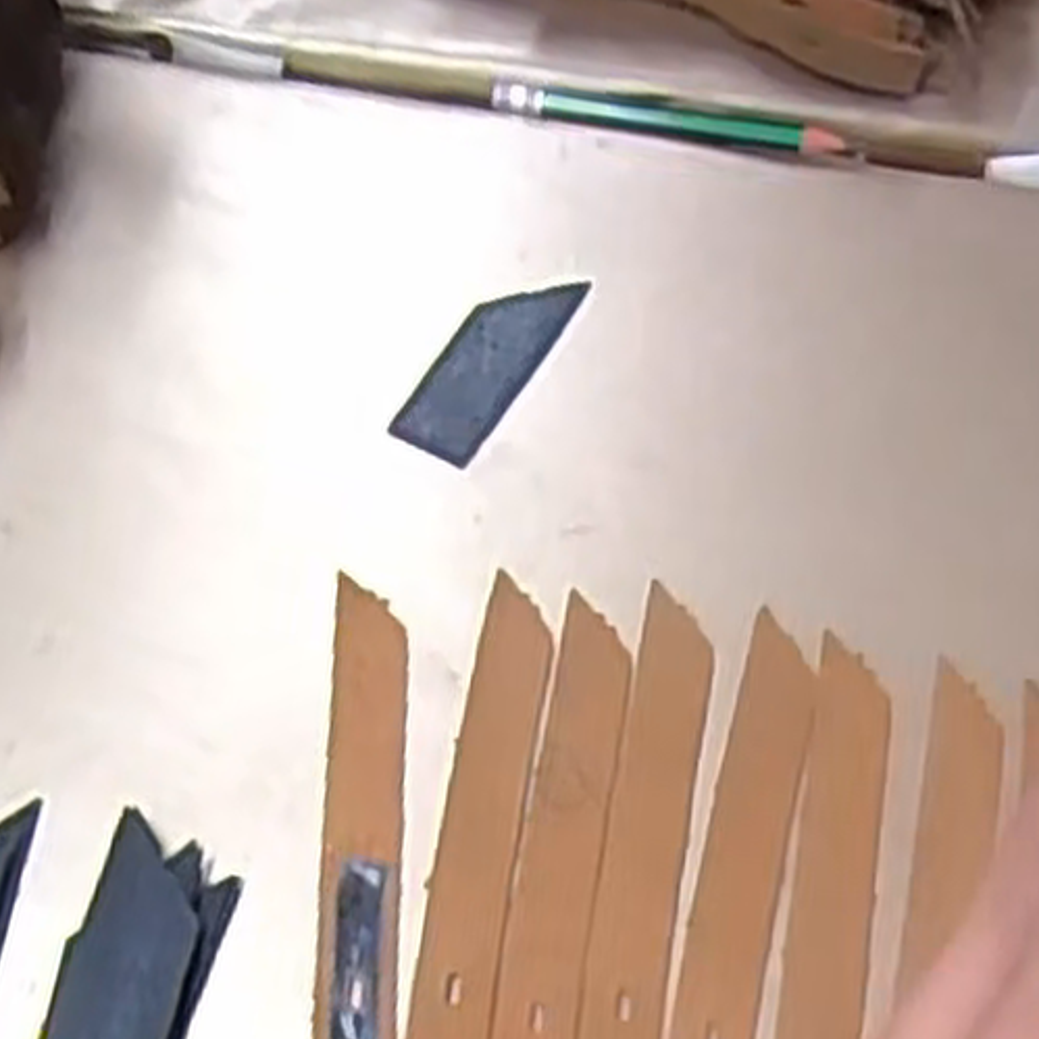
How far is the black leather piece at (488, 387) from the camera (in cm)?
41.8
